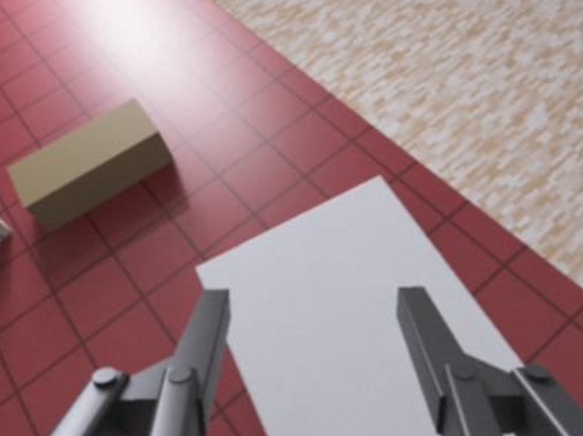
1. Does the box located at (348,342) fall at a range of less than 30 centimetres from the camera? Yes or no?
Yes.
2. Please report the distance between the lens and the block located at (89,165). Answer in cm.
31.7
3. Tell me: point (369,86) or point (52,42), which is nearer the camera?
point (52,42)
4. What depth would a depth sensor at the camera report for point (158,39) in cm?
41.7
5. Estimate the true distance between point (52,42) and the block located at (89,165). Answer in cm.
18.4
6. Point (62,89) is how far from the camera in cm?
40.3
